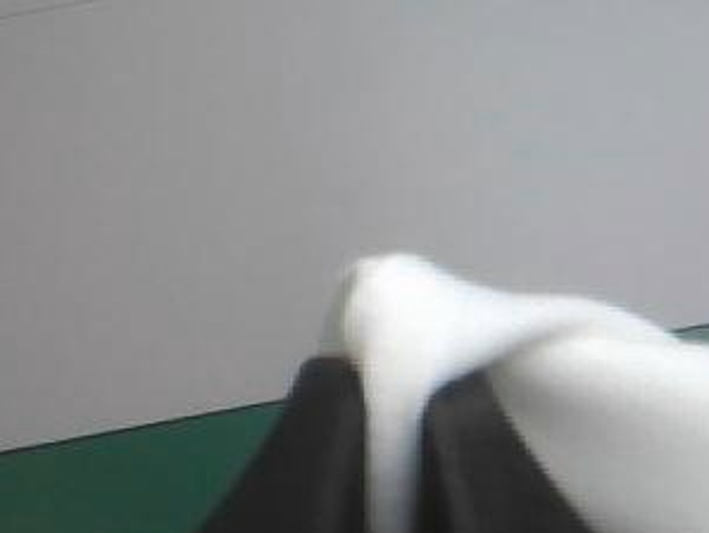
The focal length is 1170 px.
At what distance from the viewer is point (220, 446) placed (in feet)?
2.048

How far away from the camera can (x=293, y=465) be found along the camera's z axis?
0.313ft

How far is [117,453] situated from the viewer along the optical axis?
634mm

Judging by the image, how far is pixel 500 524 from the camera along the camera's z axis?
0.087 metres

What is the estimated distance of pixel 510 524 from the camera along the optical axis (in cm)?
8.7

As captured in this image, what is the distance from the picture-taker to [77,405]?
2.024ft

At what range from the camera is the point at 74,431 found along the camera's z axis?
0.608m

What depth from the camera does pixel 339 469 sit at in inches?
3.74
